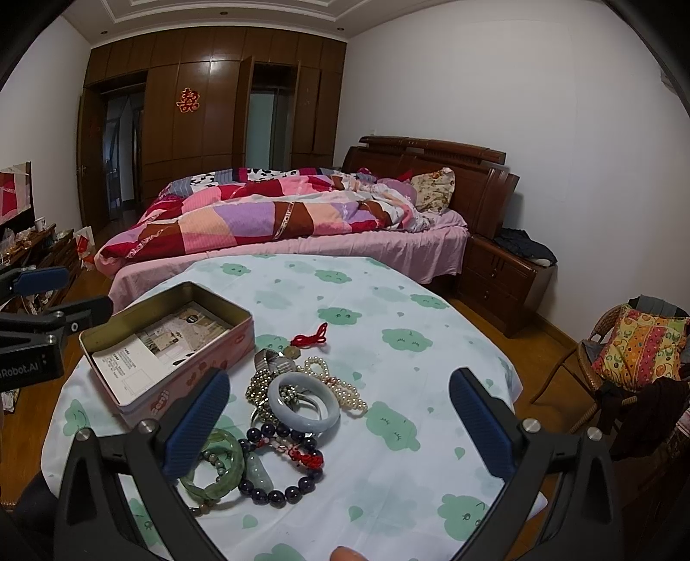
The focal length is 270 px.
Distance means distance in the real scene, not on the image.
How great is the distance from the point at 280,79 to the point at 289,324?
3.943 m

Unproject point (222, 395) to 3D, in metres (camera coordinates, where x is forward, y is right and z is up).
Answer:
(0.098, -0.048, -0.042)

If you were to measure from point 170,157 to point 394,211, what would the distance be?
111.32 inches

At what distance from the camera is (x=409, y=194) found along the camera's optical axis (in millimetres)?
1645

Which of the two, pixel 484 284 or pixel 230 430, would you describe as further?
pixel 484 284

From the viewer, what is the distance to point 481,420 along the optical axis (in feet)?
0.244

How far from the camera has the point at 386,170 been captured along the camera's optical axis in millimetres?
2247

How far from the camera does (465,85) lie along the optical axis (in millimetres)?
1472

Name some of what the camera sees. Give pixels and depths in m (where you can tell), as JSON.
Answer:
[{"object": "bright cushion", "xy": [638, 345]}, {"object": "pale jade bangle", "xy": [304, 402]}, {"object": "red knotted cord", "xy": [311, 340]}, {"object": "watch", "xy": [276, 361], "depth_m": 0.285}, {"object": "patchwork quilt", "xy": [276, 220], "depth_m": 1.052}, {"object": "nightstand", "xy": [504, 281], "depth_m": 1.327}]

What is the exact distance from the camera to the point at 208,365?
252 mm

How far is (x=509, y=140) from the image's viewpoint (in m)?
1.347

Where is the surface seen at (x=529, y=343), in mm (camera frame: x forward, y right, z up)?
(1317, 1209, -308)

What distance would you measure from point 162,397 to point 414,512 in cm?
24.3

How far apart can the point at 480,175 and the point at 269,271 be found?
167.7 centimetres

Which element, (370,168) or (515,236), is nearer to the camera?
(515,236)

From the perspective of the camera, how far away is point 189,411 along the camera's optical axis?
0.244ft

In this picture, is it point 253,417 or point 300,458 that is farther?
point 253,417

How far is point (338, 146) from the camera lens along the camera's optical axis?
3.309 m
